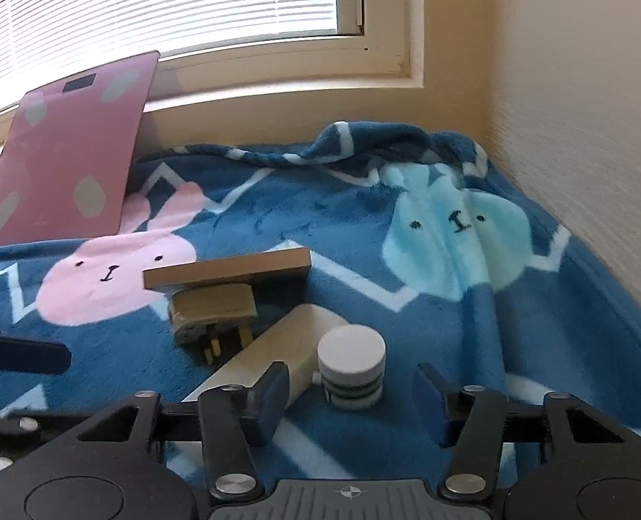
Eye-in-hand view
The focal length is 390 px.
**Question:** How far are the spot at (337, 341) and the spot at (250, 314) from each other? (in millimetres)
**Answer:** 56 millimetres

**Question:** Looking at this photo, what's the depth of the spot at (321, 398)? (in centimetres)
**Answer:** 18.4 centimetres

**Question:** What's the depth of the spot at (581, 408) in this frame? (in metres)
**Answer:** 0.071 metres

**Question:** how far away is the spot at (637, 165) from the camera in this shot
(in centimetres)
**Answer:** 17.3 centimetres

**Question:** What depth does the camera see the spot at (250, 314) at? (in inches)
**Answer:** 8.2 inches

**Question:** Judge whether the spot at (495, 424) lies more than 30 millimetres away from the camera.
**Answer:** yep

